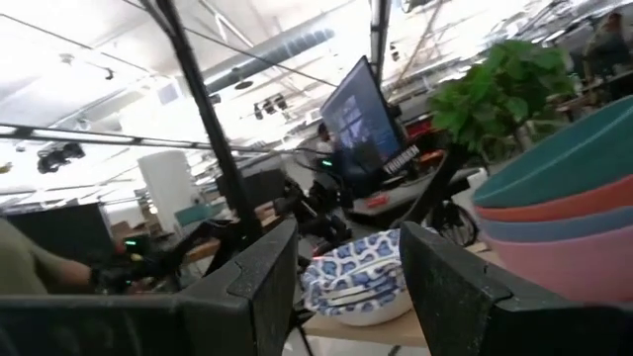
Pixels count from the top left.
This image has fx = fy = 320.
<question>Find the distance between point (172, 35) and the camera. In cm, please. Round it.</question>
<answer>Point (172, 35) is at a depth of 74 centimetres.</answer>
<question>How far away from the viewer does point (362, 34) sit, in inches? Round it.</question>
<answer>The camera sees point (362, 34) at a depth of 204 inches.</answer>
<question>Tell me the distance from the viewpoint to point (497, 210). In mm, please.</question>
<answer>Point (497, 210) has a depth from the camera of 283 millimetres.</answer>
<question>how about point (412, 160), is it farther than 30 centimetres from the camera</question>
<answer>yes</answer>
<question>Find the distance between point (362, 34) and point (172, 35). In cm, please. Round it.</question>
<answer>A straight line from point (362, 34) to point (172, 35) would be 502 centimetres long.</answer>
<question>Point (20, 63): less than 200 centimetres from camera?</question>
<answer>no</answer>
